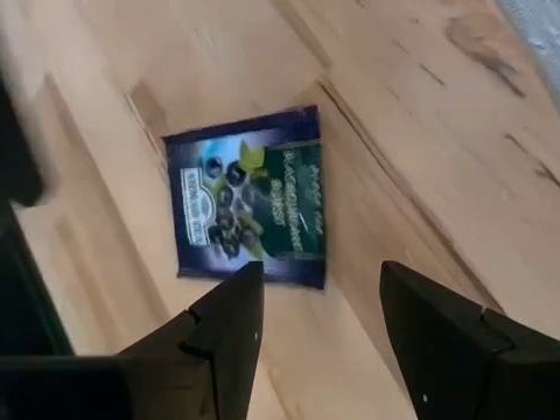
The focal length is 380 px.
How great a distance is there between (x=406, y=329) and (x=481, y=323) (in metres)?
0.023

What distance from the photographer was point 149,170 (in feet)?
0.591

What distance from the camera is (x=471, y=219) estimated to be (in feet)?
0.356

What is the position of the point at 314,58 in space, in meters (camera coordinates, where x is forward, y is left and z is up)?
(0.131, -0.012, 0.053)

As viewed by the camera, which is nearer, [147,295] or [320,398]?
[320,398]

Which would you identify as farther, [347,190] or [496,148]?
[347,190]

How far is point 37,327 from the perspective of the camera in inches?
9.87

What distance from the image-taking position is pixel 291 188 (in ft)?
0.447

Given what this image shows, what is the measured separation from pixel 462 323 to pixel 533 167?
0.192ft

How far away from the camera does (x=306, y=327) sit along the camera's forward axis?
0.143 meters

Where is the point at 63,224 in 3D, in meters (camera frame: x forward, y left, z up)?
(0.223, 0.127, -0.008)

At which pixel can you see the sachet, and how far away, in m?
(251, 209), 0.147 m

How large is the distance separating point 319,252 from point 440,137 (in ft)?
0.183

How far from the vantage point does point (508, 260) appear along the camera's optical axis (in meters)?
0.105

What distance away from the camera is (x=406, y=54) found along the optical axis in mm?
114

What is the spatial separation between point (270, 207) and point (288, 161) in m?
0.019

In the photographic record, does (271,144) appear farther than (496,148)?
Yes

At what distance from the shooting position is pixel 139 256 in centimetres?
19.0
